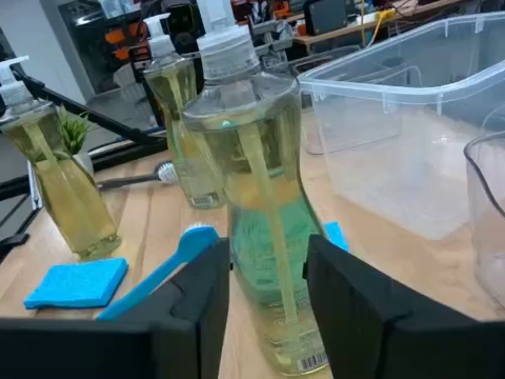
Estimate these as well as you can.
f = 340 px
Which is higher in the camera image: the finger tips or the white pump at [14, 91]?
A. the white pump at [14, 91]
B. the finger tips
A.
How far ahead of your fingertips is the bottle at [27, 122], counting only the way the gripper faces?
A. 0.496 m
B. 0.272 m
B.
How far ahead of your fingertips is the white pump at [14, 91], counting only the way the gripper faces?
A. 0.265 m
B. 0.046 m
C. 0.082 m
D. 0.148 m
A.
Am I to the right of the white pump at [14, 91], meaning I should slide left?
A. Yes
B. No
A.
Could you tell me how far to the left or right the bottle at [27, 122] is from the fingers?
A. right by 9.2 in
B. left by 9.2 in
B.
